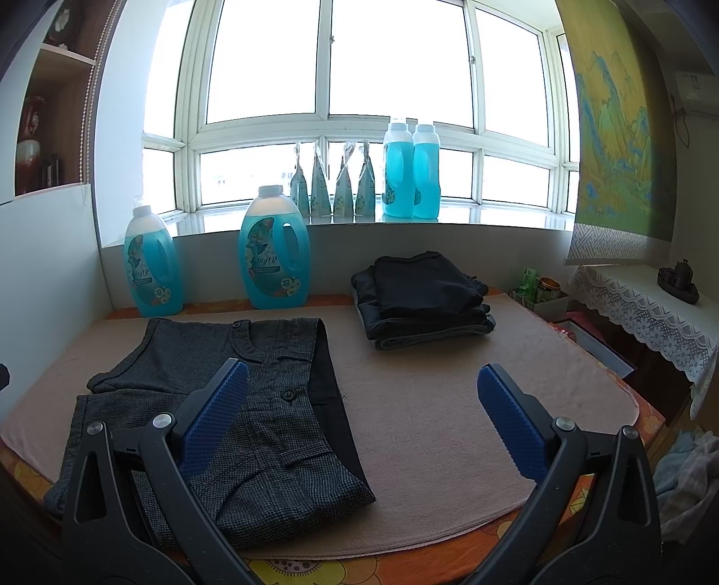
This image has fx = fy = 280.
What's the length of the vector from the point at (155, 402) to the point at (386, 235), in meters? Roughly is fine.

About 0.61 m

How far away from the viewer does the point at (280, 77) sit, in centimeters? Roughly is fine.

About 111 cm

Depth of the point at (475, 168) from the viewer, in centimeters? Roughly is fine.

About 145 cm

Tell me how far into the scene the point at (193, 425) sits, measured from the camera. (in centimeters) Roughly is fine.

About 7 cm

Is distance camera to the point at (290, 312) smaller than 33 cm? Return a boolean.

False

